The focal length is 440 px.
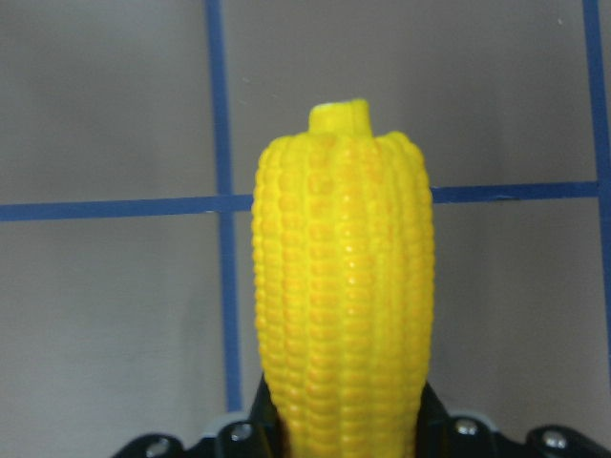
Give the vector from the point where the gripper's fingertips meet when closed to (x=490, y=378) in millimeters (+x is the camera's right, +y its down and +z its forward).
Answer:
(100, 33, 110)

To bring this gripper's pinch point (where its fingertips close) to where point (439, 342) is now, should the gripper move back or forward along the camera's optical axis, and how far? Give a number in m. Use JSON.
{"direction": "forward", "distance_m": 0.110}

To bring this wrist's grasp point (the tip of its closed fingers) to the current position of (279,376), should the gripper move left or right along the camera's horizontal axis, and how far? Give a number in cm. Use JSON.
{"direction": "left", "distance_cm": 2.0}

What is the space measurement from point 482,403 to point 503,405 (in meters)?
0.013

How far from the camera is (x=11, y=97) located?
267 millimetres

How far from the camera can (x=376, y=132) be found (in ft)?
0.888

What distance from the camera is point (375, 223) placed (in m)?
0.111

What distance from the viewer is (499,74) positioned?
0.272m

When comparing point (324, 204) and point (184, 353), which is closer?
point (324, 204)

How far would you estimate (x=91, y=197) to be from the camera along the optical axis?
0.879ft

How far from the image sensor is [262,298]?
0.409 ft

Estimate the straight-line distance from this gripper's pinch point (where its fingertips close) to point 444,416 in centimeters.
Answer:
5.1

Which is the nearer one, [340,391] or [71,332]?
[340,391]

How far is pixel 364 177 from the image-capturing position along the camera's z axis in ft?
0.367

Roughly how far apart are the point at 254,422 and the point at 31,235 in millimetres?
220

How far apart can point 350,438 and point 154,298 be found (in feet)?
0.601

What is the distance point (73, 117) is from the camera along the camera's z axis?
0.880 ft

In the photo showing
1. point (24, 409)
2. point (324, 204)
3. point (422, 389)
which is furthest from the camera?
point (24, 409)

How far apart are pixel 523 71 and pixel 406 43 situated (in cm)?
7.5

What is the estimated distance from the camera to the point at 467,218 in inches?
10.67

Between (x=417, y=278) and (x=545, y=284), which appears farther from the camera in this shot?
(x=545, y=284)

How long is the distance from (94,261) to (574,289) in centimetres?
29.3

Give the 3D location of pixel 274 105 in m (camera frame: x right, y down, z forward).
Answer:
(-0.020, -0.076, 0.270)

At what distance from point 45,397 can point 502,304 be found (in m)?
0.283

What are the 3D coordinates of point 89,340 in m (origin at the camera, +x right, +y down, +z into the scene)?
(-0.131, 0.066, 0.267)

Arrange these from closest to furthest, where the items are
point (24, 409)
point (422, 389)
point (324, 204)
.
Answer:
point (324, 204), point (422, 389), point (24, 409)

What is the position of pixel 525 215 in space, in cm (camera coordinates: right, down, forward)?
(13.4, -0.9, 27.1)
